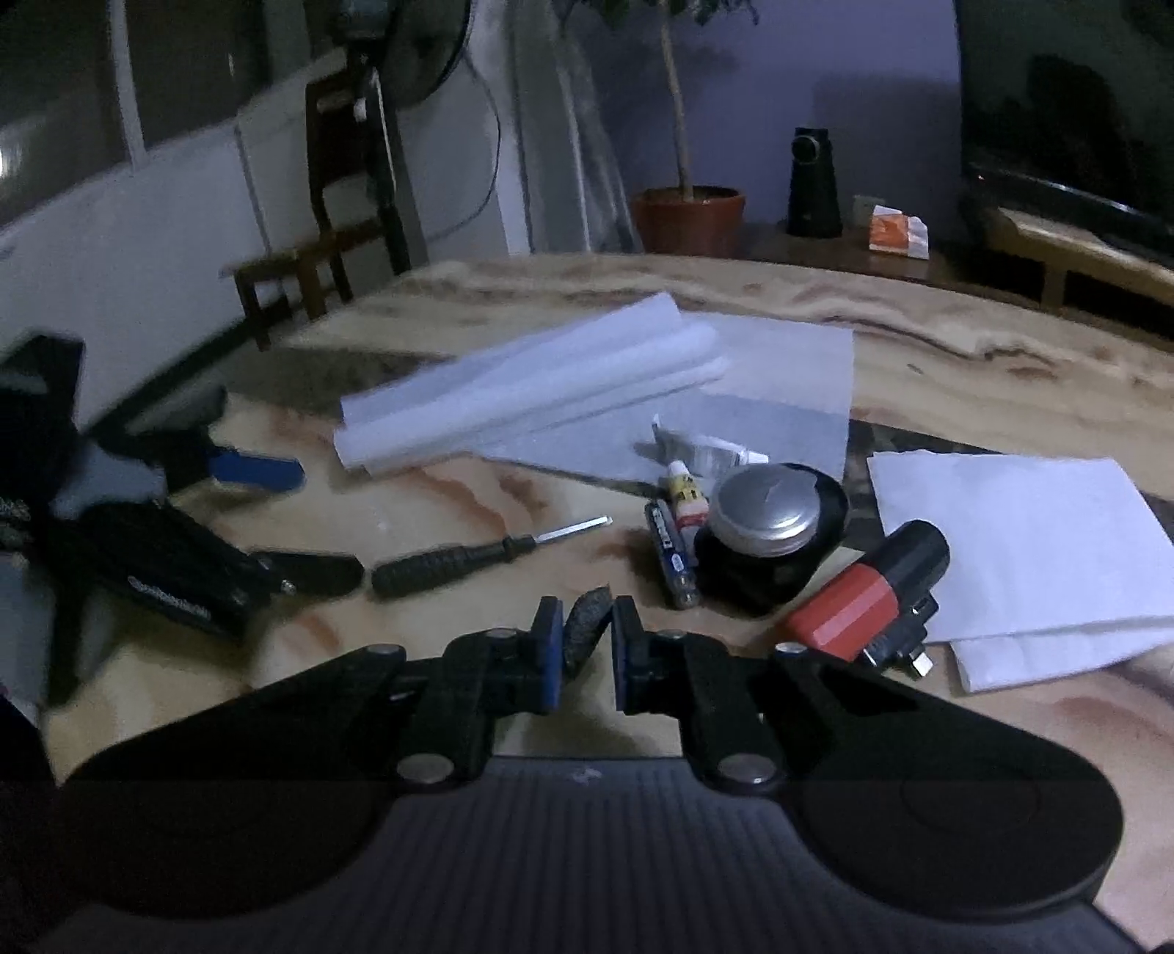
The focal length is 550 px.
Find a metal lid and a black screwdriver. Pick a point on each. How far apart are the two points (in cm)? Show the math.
Metal lid: pixel (771, 529), depth ≈ 16.9 cm
Black screwdriver: pixel (470, 562), depth ≈ 22.2 cm
Gap in the image plane ≈ 10.9 cm
Depth gap = 22.2 − 16.9 = 5.3 cm
Distance = √(gap in the image plane² + depth gap²) = √(10.9² + 5.3²) = 12.1 cm
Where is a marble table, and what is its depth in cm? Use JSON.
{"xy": [954, 353], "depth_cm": 32.5}
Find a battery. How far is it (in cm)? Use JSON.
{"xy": [670, 558], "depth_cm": 19.2}
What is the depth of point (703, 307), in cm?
42.8
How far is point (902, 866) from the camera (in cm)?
3.6
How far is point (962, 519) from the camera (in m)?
0.20
